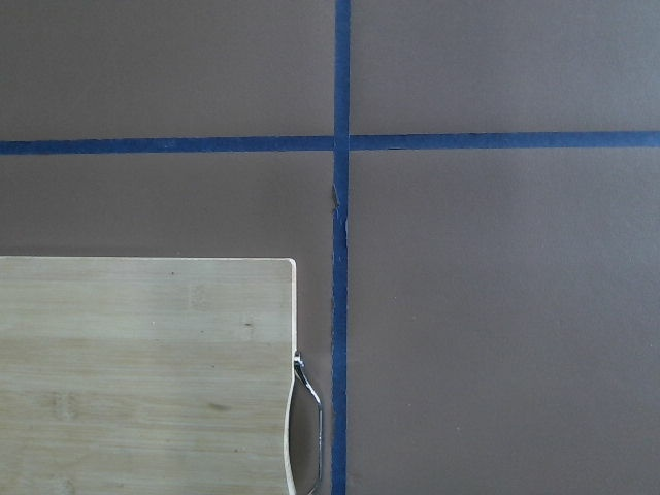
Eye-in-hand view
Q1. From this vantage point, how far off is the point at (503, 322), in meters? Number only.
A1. 0.320

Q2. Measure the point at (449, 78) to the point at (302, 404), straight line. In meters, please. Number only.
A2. 0.243

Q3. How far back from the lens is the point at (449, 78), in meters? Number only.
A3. 0.320

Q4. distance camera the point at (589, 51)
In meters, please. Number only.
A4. 0.313

